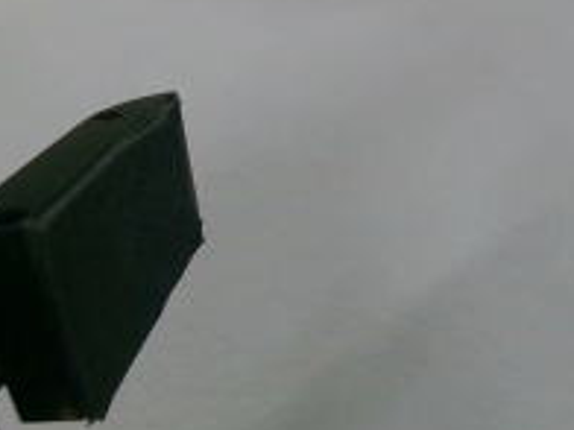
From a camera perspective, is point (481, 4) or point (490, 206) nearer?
point (490, 206)

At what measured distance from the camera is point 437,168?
174 millimetres

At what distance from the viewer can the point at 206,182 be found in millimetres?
183

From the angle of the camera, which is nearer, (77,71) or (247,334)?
(247,334)

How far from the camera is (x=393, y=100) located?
7.40 inches

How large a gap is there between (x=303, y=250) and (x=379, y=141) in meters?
0.039

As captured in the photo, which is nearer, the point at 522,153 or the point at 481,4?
the point at 522,153

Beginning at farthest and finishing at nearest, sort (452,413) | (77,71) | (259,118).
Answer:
(77,71) → (259,118) → (452,413)

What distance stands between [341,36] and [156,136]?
0.408 ft

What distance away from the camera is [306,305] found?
16.0cm

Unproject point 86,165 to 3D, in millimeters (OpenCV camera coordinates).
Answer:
(-24, -6, 83)

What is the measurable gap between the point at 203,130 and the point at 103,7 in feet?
0.219

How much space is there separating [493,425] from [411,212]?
0.191 feet

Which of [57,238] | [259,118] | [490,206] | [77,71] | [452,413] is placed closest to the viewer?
[57,238]

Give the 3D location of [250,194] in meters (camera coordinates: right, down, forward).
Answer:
(-0.009, -0.006, 0.179)

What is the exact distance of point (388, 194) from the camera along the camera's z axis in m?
0.172

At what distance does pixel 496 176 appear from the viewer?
0.169 meters

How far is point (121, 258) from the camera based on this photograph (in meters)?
0.087

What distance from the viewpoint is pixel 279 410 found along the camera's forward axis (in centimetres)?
14.8

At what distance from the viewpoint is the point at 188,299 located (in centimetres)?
16.6

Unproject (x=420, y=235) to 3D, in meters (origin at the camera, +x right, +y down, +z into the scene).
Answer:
(0.035, 0.005, 0.164)
